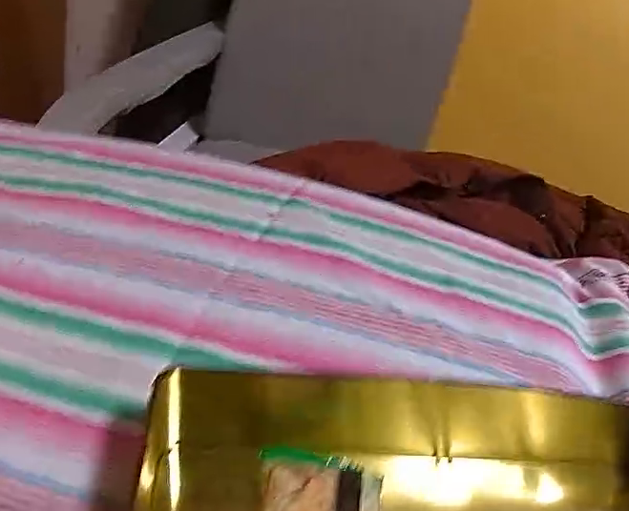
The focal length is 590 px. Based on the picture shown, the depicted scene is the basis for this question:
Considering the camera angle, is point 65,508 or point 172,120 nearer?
point 65,508

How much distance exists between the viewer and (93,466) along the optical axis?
23.3 centimetres

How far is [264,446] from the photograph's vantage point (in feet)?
0.831

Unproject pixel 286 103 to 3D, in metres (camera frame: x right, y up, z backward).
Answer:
(-0.046, 0.261, -0.975)

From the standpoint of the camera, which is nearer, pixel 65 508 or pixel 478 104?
pixel 65 508

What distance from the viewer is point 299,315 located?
0.342 metres

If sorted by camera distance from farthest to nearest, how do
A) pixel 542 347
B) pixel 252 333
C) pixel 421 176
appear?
pixel 421 176
pixel 542 347
pixel 252 333

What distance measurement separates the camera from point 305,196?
0.461 m

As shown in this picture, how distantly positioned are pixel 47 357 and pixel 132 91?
1.652ft

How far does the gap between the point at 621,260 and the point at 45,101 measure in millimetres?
1246

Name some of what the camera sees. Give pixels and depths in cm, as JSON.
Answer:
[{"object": "grey-yellow-blue chair", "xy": [522, 26], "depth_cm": 85.3}]

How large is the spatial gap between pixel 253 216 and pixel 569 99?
2.218ft

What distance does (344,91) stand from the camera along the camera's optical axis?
3.113 feet

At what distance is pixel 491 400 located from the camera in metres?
0.255

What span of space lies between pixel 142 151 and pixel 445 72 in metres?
0.577

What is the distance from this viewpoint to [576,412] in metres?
0.262

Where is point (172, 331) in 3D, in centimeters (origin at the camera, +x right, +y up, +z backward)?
(-7.8, -4.0, -31.3)

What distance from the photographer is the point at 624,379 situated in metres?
0.353
